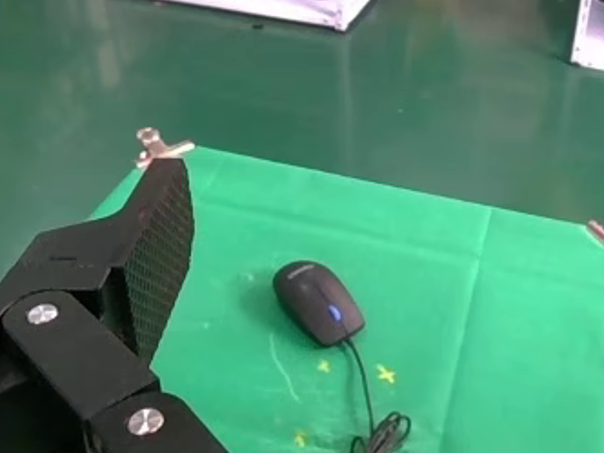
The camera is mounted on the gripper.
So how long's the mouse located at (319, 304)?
~3.5 in
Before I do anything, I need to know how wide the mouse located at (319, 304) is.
~2.0 in
